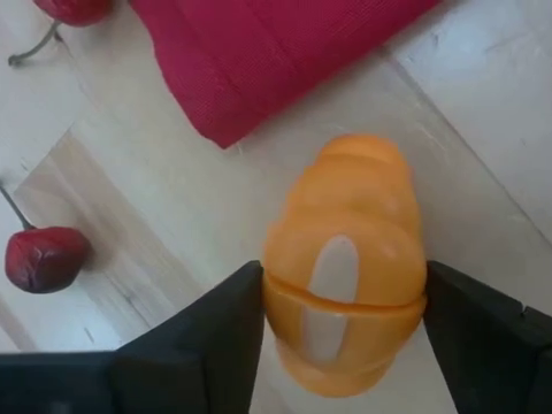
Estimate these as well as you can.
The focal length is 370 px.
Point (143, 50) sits 0.112 m from the camera.
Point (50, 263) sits 0.122 m from the camera.
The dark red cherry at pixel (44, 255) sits 0.121 m from the camera.
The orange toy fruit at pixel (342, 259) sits 0.082 m from the camera.
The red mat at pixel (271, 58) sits 0.085 m from the camera.
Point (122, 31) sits 0.113 m from the camera.
